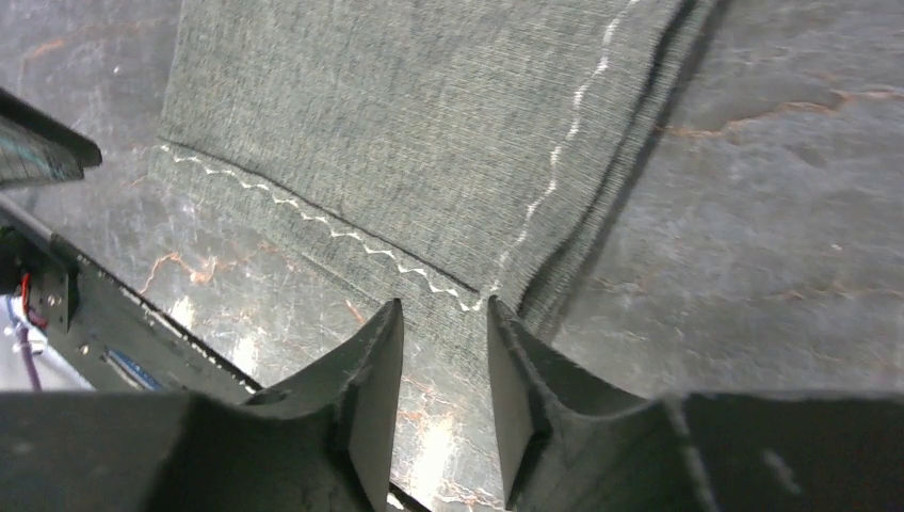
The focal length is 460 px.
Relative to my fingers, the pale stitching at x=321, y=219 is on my left.
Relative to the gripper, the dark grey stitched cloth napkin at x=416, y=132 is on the left.
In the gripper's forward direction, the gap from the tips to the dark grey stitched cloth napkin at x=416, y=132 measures 93 mm.
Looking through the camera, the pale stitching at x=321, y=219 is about 240 mm away.
